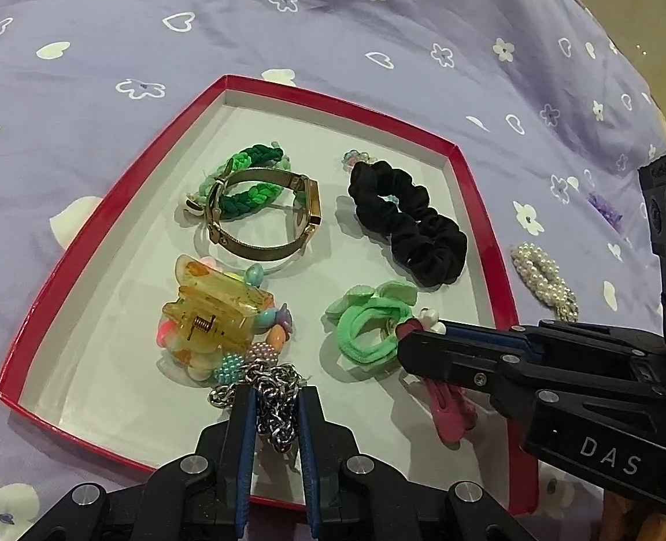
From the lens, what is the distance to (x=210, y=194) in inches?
6.48

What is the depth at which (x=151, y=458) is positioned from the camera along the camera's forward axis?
0.102 meters

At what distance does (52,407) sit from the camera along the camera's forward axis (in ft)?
0.317

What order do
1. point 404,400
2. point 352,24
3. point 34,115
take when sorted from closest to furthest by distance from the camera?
point 404,400, point 34,115, point 352,24

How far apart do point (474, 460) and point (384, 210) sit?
144 mm

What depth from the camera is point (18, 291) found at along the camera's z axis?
0.372 feet

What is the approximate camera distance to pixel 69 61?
8.83 inches

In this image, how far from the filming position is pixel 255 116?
10.65 inches

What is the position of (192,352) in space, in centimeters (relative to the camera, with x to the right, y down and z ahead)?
(-5.1, 3.0, 12.1)

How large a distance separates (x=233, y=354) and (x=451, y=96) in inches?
17.01

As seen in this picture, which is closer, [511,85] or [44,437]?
[44,437]

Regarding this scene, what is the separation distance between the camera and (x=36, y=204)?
0.143 m

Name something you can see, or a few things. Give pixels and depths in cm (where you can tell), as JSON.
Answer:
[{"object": "red-rimmed white tray", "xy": [106, 226], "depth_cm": 14.1}, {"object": "pink hair clip", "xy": [448, 408], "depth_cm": 14.4}, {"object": "pearl bracelet", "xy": [546, 281]}, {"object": "silver chain", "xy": [274, 400]}, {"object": "gold watch", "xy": [268, 221], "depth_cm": 19.7}, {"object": "green hair tie", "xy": [369, 325]}]

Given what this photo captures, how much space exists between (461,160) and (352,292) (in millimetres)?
190

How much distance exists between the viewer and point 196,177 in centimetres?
20.1

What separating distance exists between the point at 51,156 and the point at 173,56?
0.176 m

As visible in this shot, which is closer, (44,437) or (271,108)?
(44,437)

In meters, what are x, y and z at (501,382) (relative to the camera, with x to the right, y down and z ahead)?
(0.059, 0.036, 0.108)
